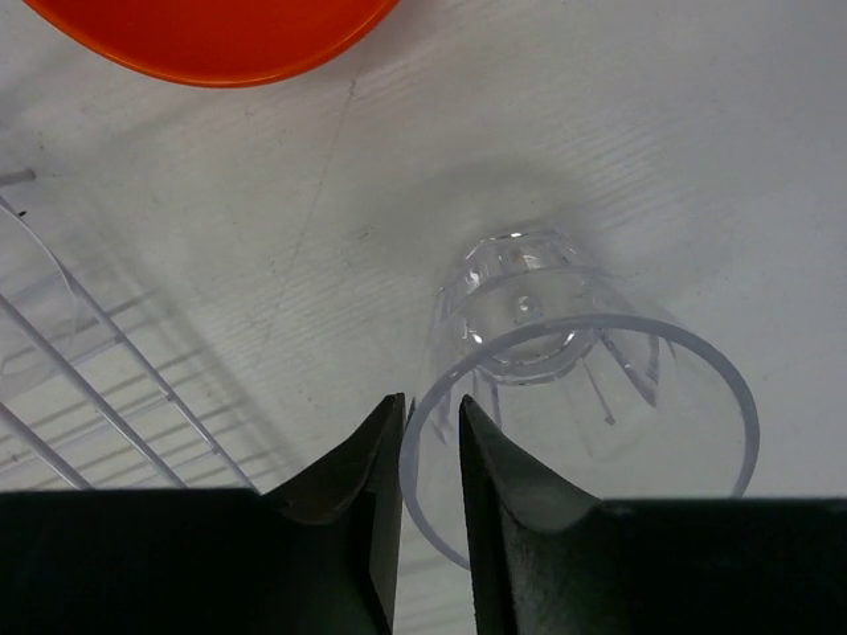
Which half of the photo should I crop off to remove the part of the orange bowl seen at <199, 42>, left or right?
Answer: left
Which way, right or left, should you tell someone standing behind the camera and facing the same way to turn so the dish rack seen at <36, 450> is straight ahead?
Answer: left
